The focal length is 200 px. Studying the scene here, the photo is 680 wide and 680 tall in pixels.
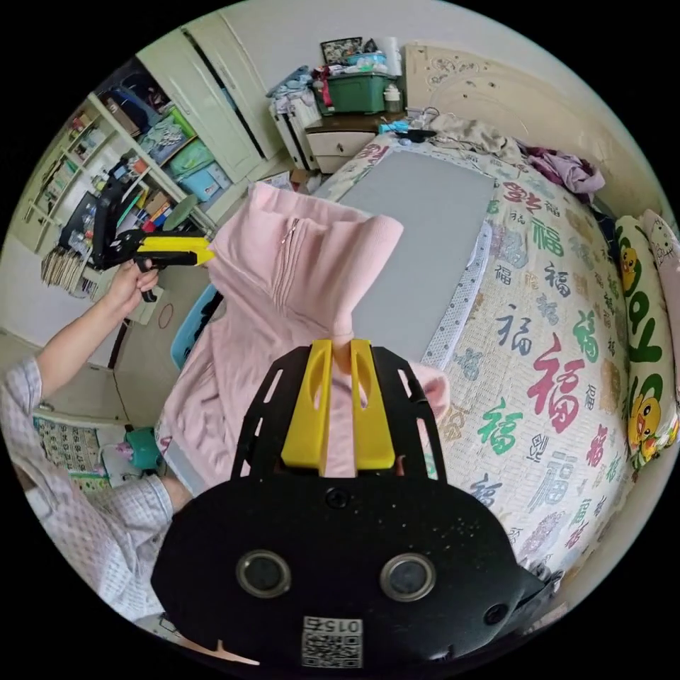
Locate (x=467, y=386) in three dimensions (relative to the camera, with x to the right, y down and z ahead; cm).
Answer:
(24.5, 7.8, 34.8)

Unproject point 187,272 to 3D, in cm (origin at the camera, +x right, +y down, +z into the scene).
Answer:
(-136.7, -64.9, 138.0)

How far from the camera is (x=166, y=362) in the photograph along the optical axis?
122.0cm

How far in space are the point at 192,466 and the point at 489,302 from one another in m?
0.844

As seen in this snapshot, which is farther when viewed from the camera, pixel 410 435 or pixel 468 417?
pixel 468 417

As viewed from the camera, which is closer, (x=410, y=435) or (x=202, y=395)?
(x=410, y=435)

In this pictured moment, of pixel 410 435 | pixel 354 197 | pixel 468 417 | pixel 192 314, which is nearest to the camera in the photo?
pixel 410 435

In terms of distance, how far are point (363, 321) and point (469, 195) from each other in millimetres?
573

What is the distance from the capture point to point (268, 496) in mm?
44

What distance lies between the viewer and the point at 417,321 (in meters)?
0.396

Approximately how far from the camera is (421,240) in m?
0.442

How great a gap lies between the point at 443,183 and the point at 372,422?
776 millimetres

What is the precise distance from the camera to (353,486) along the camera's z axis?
48 millimetres

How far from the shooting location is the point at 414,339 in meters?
0.388

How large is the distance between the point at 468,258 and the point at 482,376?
0.282 metres

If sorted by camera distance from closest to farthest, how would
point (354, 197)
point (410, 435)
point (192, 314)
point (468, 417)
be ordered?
point (410, 435) → point (468, 417) → point (354, 197) → point (192, 314)

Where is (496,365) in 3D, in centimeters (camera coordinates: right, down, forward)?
(31.4, 3.8, 34.3)

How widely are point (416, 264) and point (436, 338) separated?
0.591 feet

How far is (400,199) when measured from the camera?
0.494 meters

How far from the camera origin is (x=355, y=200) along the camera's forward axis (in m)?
0.526

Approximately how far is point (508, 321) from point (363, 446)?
0.474 metres

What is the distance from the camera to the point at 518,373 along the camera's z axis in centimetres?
32.5
